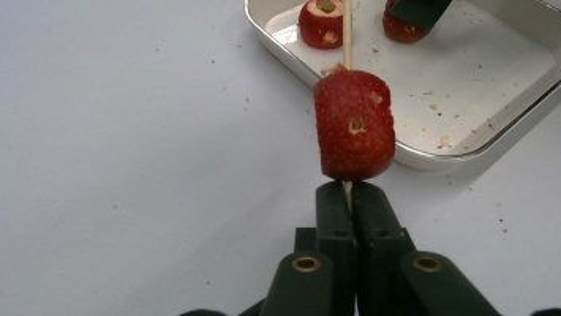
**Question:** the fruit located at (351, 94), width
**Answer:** Approximately 2.0 centimeters

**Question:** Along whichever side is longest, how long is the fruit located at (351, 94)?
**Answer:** Approximately 2.9 centimeters

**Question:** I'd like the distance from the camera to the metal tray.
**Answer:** Approximately 18.6 centimeters

